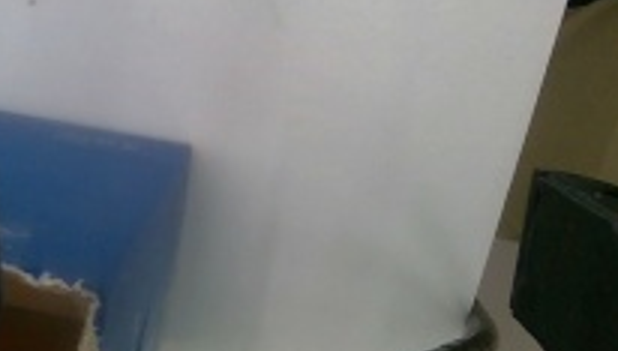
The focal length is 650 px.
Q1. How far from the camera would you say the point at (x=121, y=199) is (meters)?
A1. roughly 0.193 meters

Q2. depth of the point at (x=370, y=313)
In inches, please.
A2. roughly 12.1 inches

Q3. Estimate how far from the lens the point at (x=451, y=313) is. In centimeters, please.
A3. roughly 31.1 centimeters

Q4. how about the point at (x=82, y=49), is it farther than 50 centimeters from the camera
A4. no

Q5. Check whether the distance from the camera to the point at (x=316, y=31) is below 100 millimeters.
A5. no

